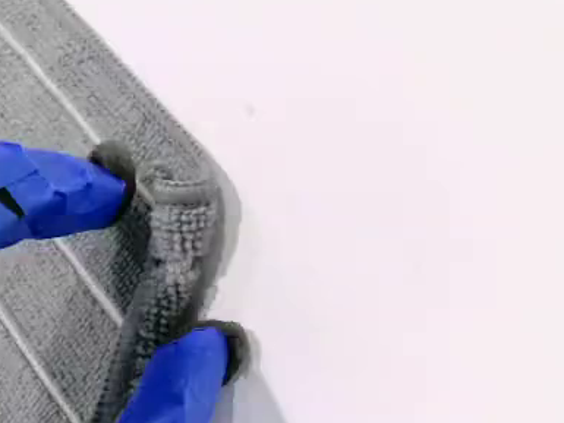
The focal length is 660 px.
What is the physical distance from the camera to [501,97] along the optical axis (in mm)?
128

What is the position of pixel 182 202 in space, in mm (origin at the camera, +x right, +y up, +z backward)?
(-22, 2, -146)

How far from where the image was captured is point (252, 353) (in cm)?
14.3

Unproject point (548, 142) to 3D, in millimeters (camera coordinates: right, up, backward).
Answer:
(49, 12, -123)

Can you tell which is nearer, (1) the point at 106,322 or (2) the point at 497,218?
(2) the point at 497,218

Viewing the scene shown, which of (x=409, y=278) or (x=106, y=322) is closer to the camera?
(x=409, y=278)

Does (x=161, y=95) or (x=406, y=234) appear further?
(x=161, y=95)

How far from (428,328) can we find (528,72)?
0.168 feet

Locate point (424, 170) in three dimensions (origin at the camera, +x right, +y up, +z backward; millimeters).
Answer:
(28, 8, -132)

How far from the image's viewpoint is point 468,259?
12.6 cm

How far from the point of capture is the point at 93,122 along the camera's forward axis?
0.167 m

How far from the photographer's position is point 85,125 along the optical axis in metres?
0.167

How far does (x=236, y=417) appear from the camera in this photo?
0.143 m

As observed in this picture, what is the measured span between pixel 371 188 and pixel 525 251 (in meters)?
0.032

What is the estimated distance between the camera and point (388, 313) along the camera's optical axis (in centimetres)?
13.1

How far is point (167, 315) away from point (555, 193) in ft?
0.276

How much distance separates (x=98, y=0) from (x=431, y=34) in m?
0.087

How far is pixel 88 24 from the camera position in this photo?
17.3 cm

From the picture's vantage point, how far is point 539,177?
0.123 m

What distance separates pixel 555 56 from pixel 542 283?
4.2cm

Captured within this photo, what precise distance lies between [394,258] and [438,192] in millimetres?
15
